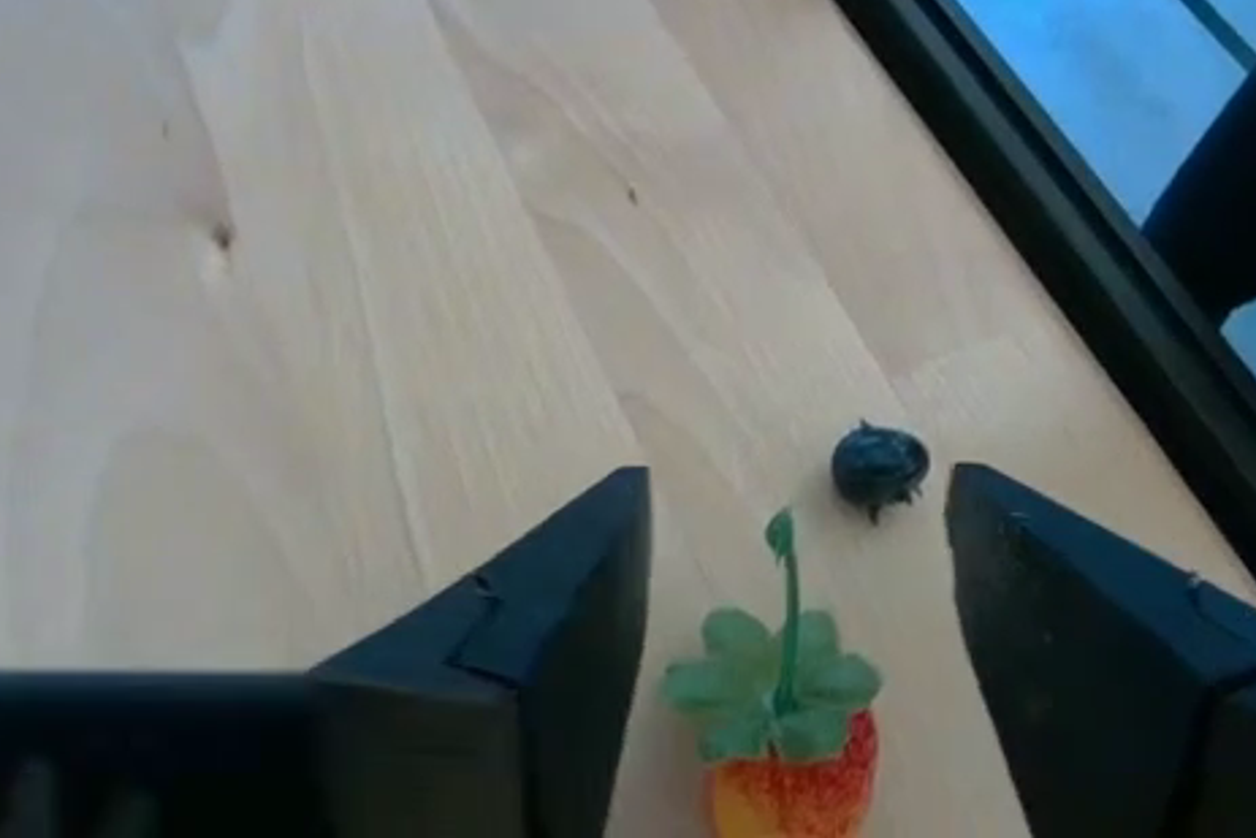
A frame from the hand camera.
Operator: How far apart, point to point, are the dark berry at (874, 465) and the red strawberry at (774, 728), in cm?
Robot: 4.7cm
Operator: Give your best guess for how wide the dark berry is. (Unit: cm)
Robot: 1.5cm
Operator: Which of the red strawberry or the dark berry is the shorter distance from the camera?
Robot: The red strawberry
